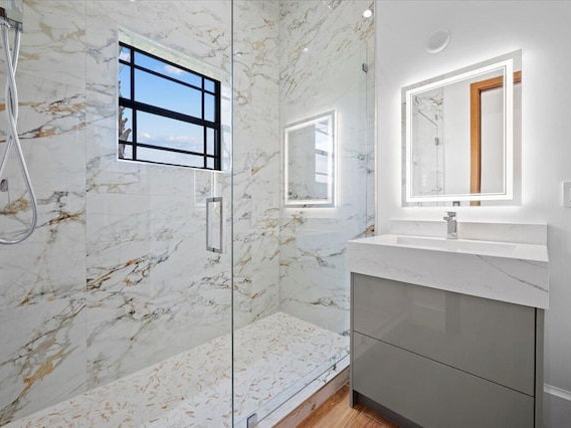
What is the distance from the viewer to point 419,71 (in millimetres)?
1694

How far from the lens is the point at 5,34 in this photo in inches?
48.4

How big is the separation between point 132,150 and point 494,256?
1.80 m

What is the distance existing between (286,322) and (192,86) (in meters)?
1.82

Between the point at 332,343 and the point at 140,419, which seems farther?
the point at 332,343

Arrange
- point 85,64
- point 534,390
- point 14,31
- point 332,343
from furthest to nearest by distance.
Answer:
point 332,343 > point 85,64 > point 14,31 > point 534,390

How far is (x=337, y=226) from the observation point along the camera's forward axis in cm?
203

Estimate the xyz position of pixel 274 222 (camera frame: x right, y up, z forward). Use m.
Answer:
(-0.09, -0.07, 2.34)

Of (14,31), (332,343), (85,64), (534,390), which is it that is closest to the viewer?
(534,390)

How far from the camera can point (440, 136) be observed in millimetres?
1606

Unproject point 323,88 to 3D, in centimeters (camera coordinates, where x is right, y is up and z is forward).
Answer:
(28, 91, 209)

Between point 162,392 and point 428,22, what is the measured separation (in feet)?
8.34

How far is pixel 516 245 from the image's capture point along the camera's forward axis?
1.30 meters

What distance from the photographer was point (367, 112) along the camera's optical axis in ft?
6.40

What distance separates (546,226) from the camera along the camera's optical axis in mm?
1285

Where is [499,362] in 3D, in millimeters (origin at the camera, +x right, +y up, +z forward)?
(756, -525, 1011)

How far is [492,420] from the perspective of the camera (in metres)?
1.03

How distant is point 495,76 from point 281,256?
1752 mm

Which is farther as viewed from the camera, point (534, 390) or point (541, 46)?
point (541, 46)

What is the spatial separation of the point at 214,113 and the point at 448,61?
1427 mm

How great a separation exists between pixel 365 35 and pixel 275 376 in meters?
2.25

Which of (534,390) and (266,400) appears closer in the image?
(534,390)

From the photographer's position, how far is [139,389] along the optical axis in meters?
1.54
